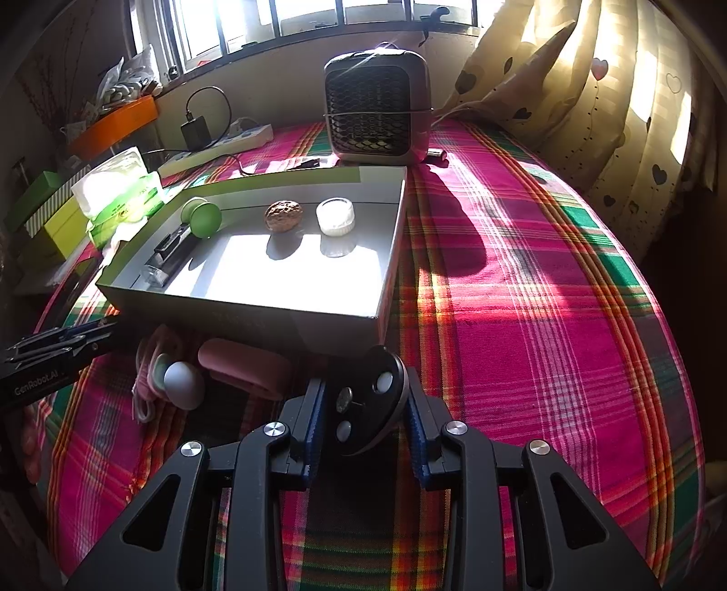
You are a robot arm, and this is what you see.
> What's the camera's distance to the point at 336,392? Reply in plain English.
The camera is 110 millimeters from the point at 336,392.
> Are the camera and the point at 247,186 separated by more than 110 millimeters?
Yes.
> Tell me how far into the scene the point at 309,372 sits, measured from the camera. Reply in plain English.
Around 136 millimeters.
> Please report the distance between the lens and the point at 513,122. Reply in plain English.
387 millimeters or so.
> Pick the farther one: the point at 295,359 or the point at 267,77. Reply in plain English.
The point at 267,77 is the more distant one.
> How far into the scene is the point at 568,440, counting from the camera? Reply in plain English.
I'd estimate 94 millimeters.
> How far apart, point to point, are the point at 513,122 and the point at 568,440? Reply in plain English.
About 537 millimeters.
